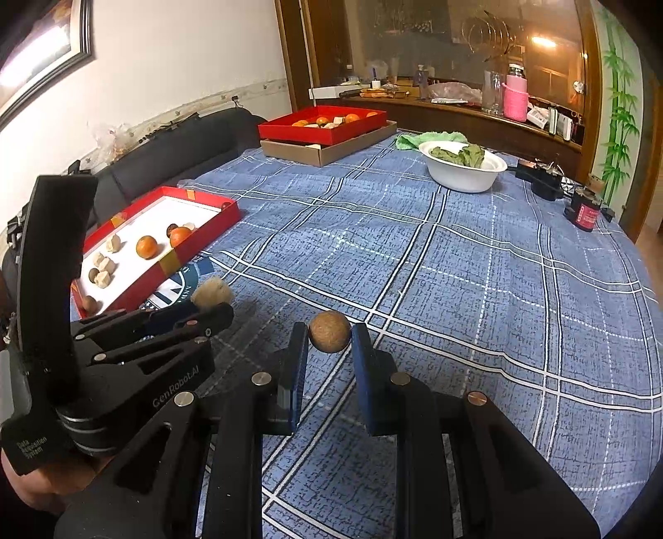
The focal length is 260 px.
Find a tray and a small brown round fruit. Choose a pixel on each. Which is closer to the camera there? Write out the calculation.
Tray: at (277, 129), depth ≈ 50.8 cm
Small brown round fruit: at (330, 328), depth ≈ 11.4 cm
Depths: 11.4 < 50.8
Answer: small brown round fruit
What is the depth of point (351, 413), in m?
0.141
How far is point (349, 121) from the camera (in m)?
0.516
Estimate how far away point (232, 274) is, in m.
0.256
